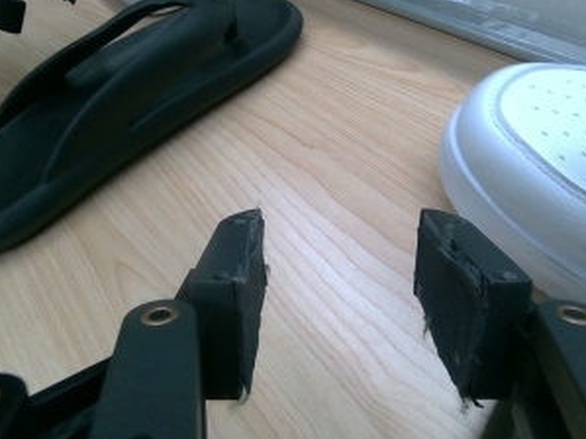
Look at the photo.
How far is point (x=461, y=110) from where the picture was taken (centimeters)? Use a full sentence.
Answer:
Point (x=461, y=110) lies at roughly 19.4 cm from the camera.
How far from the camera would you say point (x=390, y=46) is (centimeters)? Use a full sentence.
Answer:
Point (x=390, y=46) has a depth from the camera of 30.2 cm.
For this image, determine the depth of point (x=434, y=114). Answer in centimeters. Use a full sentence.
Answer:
In camera coordinates, point (x=434, y=114) has a depth of 25.5 cm.
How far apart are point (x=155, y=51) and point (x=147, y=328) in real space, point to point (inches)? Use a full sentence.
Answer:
In the real scene, point (x=155, y=51) and point (x=147, y=328) are separated by 8.7 in, point to point.
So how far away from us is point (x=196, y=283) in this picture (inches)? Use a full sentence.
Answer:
Point (x=196, y=283) is at a depth of 2.9 in.
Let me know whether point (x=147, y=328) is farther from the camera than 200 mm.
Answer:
no
